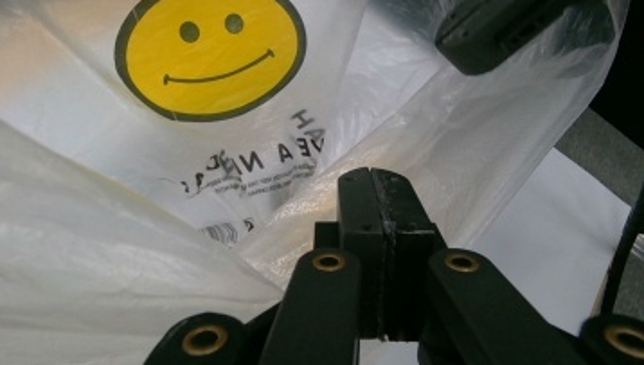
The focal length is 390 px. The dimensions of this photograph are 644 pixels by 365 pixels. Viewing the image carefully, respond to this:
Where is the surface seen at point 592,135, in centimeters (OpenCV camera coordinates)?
(92.3, -15.9, 130.5)

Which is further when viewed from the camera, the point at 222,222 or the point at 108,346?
the point at 222,222

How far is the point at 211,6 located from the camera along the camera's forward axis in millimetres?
265

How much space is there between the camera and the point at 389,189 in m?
0.11

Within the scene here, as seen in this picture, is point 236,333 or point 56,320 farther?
point 56,320

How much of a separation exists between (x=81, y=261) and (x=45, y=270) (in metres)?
0.02

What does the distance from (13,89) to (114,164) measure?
98 mm

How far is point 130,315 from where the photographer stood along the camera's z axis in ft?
0.85

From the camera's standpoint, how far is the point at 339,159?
1.068 ft

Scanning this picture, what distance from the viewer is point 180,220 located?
0.29 metres

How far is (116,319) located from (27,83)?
20.2 centimetres

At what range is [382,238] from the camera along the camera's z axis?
0.08m

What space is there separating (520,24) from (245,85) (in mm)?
202

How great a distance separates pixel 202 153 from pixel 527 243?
30.1cm

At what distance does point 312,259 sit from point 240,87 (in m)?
0.24

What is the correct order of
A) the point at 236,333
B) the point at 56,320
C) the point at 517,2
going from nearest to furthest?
1. the point at 236,333
2. the point at 517,2
3. the point at 56,320

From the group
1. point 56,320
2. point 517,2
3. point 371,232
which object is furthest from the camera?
point 56,320

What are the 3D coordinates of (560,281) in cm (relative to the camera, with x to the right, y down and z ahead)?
(22.1, 9.2, 35.2)

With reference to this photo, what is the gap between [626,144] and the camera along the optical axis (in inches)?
51.91

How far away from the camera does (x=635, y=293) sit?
4.073 feet

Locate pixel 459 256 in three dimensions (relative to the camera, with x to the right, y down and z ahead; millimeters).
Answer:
(27, 14, 75)

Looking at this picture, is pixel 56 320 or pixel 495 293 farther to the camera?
pixel 56 320

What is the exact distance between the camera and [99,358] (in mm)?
247
